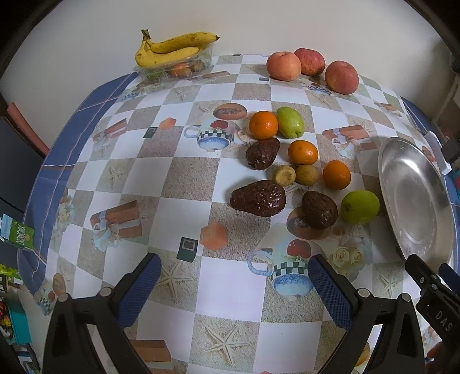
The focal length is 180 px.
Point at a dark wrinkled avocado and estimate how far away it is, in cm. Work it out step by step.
Position in the image: (262, 198)
Endpoints: (230, 198), (285, 198)
Size in the image = 285 - 230 = 55 px
Real size ≈ 5.5 cm
Depth = focal length · real size / size in the image = 180 · 5.5 / 55 = 18.0 cm
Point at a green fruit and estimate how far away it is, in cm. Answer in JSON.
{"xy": [361, 204], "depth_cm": 15.0}
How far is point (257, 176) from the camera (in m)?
0.207
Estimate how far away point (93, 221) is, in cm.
19.9
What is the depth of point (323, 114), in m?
0.237
